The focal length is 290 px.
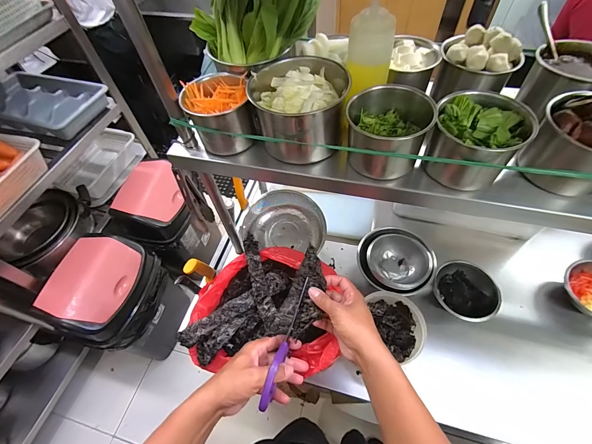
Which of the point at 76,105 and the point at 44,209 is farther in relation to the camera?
the point at 44,209

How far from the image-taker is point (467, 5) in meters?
2.010

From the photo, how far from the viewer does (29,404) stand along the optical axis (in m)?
1.266

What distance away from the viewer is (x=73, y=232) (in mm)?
1179

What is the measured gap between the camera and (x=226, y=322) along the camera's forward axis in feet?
1.774

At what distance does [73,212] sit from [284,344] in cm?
123.4

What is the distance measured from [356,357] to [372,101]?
387 mm

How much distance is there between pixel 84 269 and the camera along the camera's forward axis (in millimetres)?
1131

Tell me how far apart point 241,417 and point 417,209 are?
1.242 m

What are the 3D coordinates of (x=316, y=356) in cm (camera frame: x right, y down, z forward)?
(3.6, 24.2, 52.4)

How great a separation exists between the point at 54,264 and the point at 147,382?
0.772m

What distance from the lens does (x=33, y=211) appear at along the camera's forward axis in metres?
1.274

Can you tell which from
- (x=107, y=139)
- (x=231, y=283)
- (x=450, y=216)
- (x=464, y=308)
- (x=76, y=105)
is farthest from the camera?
(x=107, y=139)

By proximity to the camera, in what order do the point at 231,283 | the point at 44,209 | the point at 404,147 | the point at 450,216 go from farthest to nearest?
the point at 44,209 > the point at 450,216 > the point at 231,283 > the point at 404,147

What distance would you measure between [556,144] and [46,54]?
2524mm

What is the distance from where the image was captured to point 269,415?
138.7cm

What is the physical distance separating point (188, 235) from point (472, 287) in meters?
1.239

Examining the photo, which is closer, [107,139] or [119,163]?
[119,163]

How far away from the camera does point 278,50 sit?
500 millimetres

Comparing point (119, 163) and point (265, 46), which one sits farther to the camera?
point (119, 163)

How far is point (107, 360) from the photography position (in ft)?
5.032

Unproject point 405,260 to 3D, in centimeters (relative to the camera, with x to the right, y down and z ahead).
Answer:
(30.2, 10.7, 80.6)

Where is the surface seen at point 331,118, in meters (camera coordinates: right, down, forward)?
(0.054, -0.156, 0.440)
